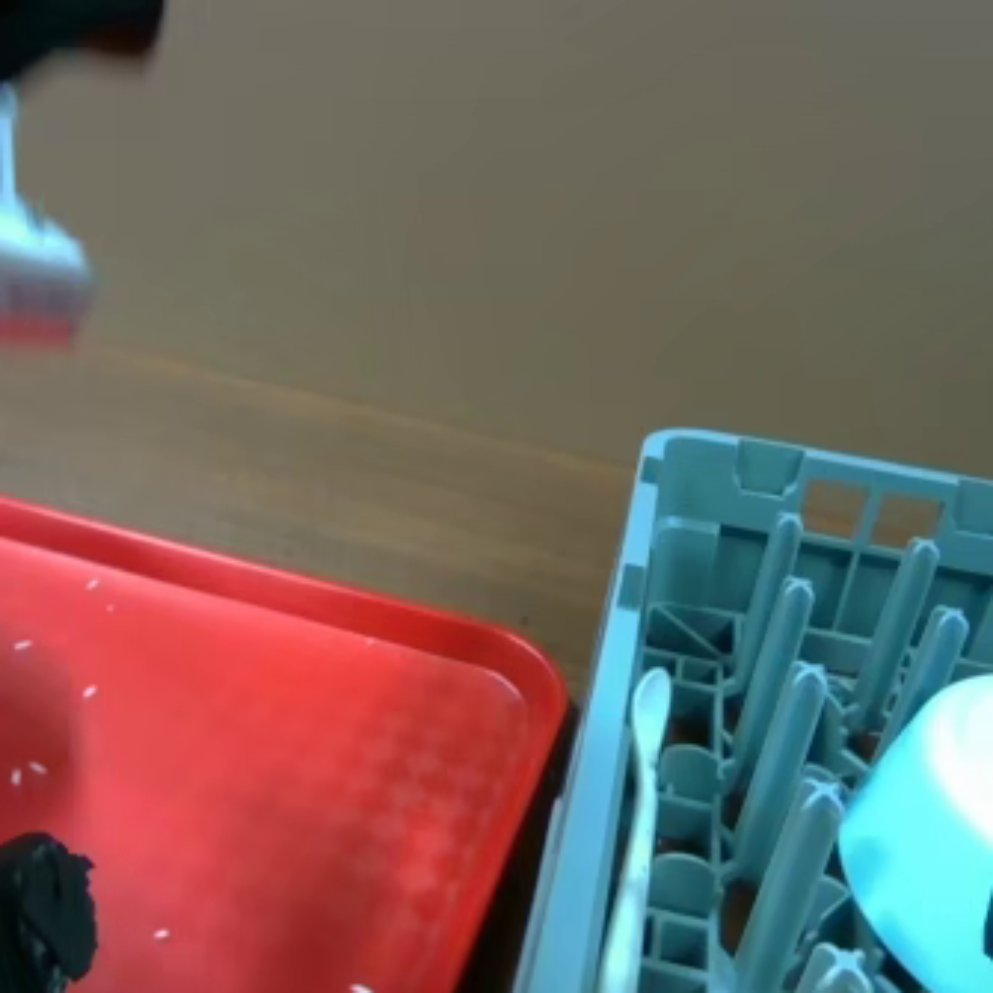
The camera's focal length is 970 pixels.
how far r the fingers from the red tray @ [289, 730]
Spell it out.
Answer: Twenty-nine centimetres.
